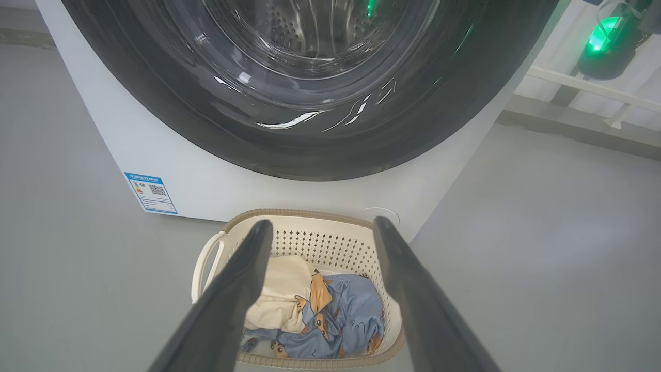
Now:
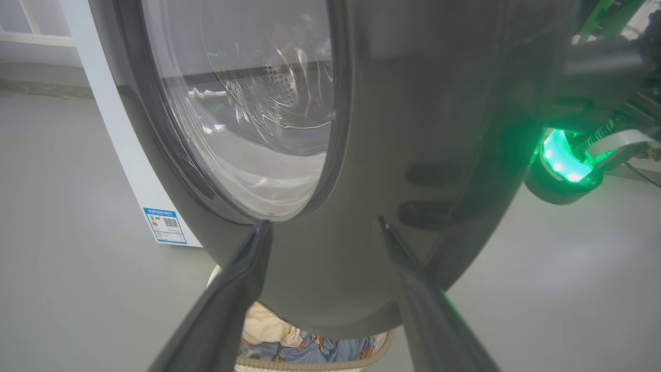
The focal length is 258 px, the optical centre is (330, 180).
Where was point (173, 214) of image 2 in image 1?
[159, 180]
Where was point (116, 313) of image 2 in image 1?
[99, 288]
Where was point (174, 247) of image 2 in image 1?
[164, 217]
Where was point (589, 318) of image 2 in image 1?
[605, 307]
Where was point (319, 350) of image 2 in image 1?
[323, 336]
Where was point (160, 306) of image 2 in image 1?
[148, 281]
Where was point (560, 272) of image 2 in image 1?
[577, 257]
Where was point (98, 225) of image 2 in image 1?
[81, 190]
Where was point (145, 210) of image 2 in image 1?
[128, 175]
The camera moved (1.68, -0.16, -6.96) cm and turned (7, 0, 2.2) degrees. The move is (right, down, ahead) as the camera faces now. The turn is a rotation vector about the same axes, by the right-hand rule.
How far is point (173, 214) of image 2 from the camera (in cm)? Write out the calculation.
Same point in image 1: (159, 180)
Lens distortion: small
Without the rotation = (159, 180) rotated by (-7, 0, -2.2) degrees = (158, 218)
Parallax in x = 158 - 173 = -15 px
Pixels from centre = 158 - 330 = -172 px
Depth = (focal length · move right - pixels from centre · move ahead) / parallax = (258 · 1.68 - (-172) · (-6.96)) / (-15) = (433.44 - 1197.12) / (-15) = -763.68 / (-15) = 50.9 cm
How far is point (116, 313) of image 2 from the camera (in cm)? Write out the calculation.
Same point in image 1: (99, 288)
Lens distortion: too large to triangulate
Estimated depth ≈ 45.8 cm
